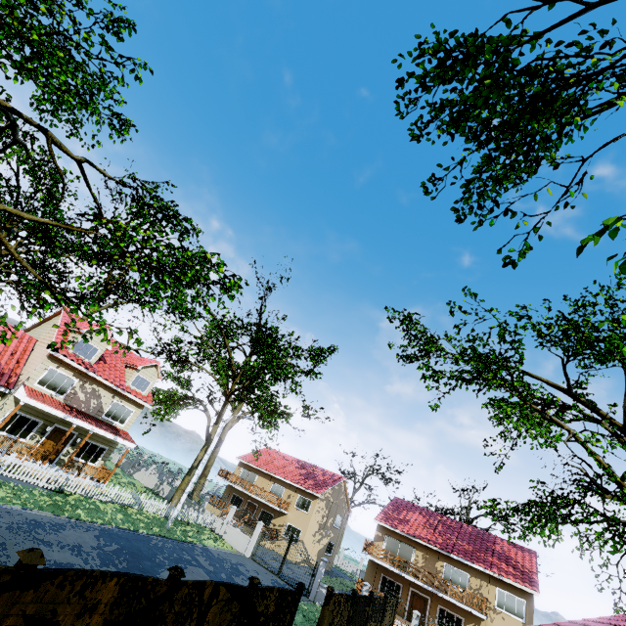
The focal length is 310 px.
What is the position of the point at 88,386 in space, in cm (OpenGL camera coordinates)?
(-1599, -526, -2230)

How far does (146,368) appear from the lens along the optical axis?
84.1 ft

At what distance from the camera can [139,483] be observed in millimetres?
33500

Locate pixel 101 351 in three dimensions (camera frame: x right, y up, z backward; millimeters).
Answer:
(-15445, -2818, -22828)

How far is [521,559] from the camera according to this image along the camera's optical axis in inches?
1097

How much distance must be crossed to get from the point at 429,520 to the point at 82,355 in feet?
116

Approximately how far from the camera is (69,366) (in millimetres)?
21297

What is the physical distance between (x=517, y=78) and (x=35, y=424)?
91.7 ft

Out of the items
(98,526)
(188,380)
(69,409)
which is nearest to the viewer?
(98,526)

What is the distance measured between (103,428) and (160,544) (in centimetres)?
851

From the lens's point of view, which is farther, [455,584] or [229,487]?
[229,487]

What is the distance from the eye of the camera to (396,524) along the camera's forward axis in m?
31.0

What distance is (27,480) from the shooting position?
1744 centimetres

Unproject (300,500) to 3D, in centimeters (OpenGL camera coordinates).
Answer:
(-142, -2179, -3641)

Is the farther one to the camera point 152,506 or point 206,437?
point 206,437

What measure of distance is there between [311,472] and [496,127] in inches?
1686

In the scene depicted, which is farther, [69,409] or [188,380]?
[188,380]

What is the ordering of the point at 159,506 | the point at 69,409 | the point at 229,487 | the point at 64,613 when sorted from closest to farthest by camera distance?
the point at 64,613, the point at 69,409, the point at 159,506, the point at 229,487

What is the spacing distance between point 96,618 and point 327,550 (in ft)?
134

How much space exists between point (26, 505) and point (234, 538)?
17372 mm

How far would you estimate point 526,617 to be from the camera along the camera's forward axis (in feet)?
78.6

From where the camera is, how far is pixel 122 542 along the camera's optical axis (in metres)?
15.7

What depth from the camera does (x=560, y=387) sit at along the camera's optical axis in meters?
27.6
